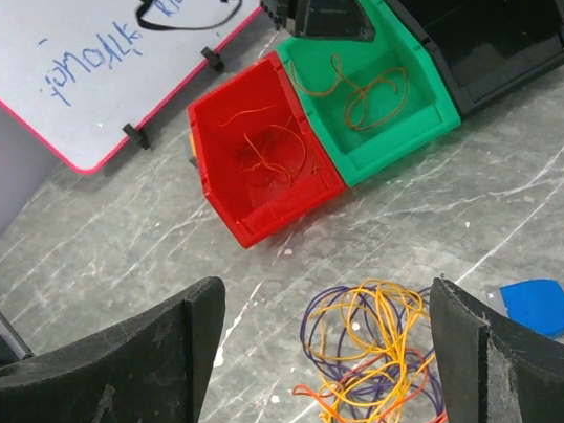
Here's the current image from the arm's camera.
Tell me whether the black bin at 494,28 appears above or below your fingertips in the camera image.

Above

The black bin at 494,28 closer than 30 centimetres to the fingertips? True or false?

False

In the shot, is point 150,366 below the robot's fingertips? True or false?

True

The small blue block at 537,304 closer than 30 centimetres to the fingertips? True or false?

True

